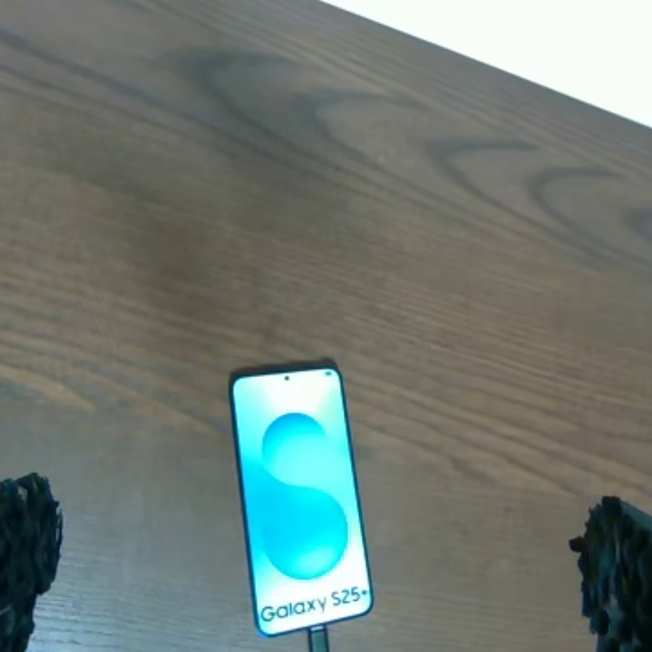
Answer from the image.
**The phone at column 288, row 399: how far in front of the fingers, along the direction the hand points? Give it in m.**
0.250 meters

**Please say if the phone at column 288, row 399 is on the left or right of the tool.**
left

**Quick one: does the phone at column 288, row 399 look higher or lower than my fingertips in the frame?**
higher

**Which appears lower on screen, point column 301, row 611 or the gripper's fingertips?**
point column 301, row 611

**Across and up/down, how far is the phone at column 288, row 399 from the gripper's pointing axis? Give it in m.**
left: 0.020 meters, down: 0.137 meters

